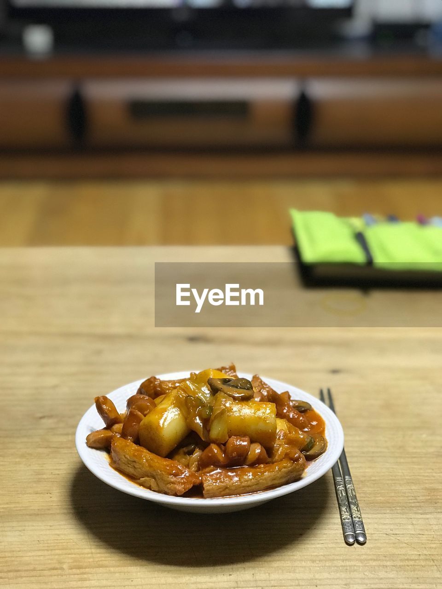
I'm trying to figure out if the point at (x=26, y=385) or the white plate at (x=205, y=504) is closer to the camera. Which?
The white plate at (x=205, y=504)

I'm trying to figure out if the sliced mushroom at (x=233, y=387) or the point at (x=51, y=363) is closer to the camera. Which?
The sliced mushroom at (x=233, y=387)

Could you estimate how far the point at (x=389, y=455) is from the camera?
87.5 cm

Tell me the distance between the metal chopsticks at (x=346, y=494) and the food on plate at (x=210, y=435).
12.5 cm

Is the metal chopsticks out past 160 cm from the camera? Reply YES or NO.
NO

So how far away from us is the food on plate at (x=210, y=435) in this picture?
76.5 cm

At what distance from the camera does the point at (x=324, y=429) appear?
83.3 cm

